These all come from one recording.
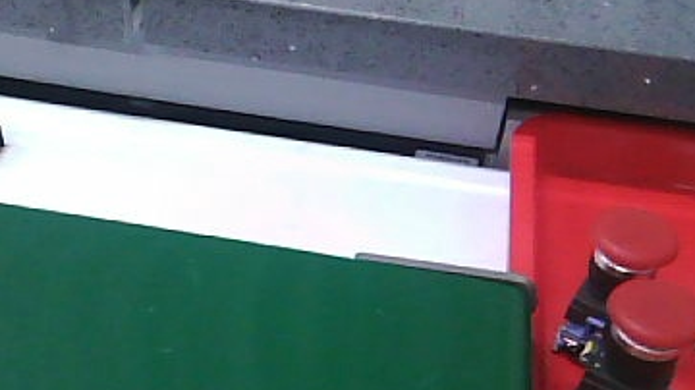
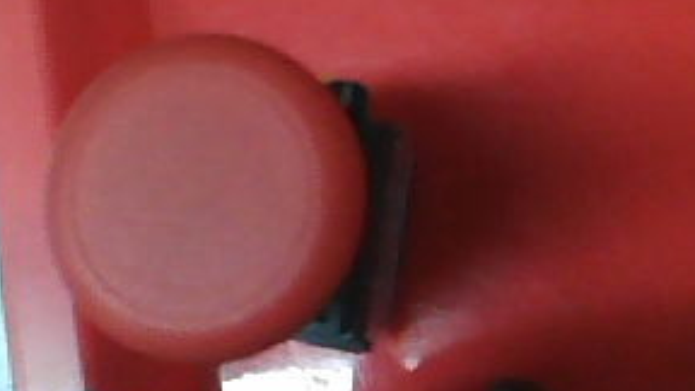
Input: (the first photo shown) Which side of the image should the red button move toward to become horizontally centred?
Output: left
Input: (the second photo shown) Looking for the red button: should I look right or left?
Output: left
